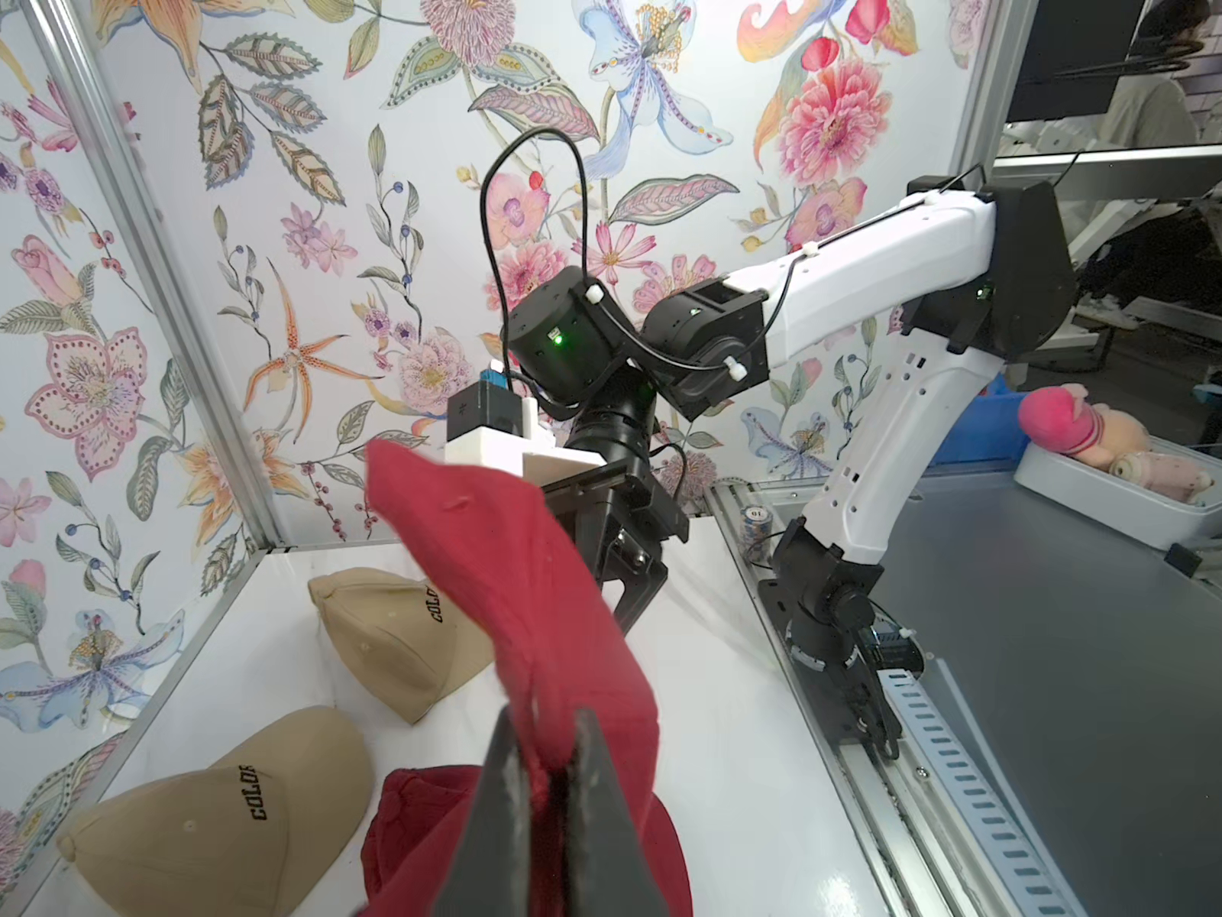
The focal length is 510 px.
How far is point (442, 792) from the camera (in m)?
0.357
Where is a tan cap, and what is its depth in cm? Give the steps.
Pixel: (414, 647)
Edges: (349, 569), (451, 691)
Span in pixels = √((451 - 349)² + (691 - 569)²) = 159 px
True span ≈ 17.3 cm
Distance from the camera = focal length · true span / span in pixels = 510 · 17.3 / 159 = 55.5 cm
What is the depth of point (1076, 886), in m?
0.380
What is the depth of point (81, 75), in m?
0.584
